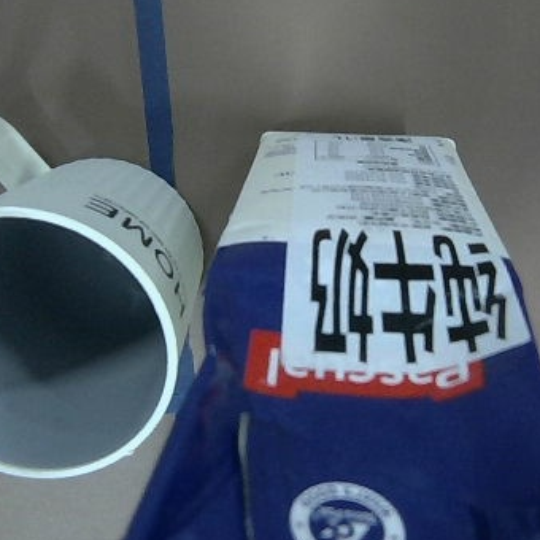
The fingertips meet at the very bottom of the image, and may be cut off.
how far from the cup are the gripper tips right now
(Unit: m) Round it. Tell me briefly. It's 0.17 m.
